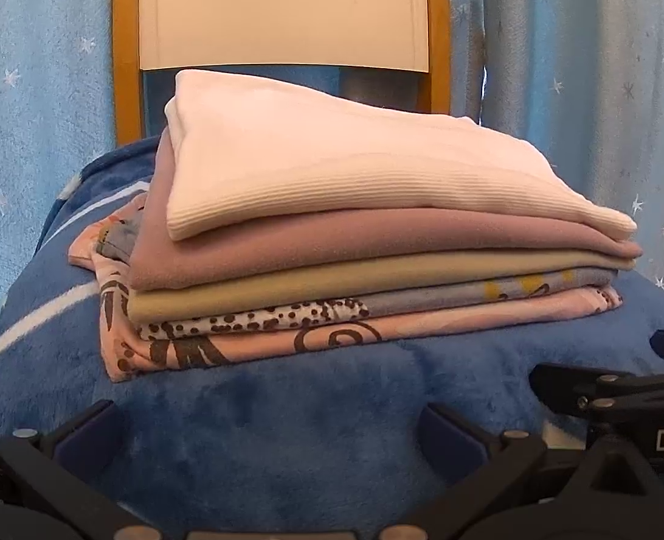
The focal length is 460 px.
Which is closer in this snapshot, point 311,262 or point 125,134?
point 311,262

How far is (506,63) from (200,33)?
46.0 cm

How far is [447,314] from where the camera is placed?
193mm

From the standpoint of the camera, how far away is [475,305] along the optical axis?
7.79 inches

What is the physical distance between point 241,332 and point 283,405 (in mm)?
36

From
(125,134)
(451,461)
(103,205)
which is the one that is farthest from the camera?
(125,134)

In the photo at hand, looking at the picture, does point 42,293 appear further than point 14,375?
Yes

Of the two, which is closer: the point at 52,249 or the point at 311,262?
the point at 311,262

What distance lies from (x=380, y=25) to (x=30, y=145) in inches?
18.75

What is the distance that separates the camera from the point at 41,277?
0.225 meters

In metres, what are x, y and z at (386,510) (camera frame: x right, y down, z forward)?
(0.018, 0.070, 0.121)

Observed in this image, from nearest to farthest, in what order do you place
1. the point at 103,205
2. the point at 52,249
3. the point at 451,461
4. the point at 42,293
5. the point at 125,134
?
the point at 451,461 → the point at 42,293 → the point at 52,249 → the point at 103,205 → the point at 125,134

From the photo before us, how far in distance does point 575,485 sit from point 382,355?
0.112 metres

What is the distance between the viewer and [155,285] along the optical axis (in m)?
0.162

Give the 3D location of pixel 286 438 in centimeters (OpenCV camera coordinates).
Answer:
(-1.4, 5.5, 14.2)

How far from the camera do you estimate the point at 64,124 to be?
435mm

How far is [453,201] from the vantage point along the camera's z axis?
0.188 m

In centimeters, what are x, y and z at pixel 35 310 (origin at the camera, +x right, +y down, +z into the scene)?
(-15.1, 1.9, 19.7)

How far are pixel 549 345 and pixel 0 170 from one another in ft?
1.724

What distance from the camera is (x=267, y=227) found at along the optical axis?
6.64 inches

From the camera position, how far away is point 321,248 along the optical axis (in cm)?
17.1

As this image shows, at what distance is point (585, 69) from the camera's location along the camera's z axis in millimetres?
601

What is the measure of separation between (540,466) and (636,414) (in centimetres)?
6.8
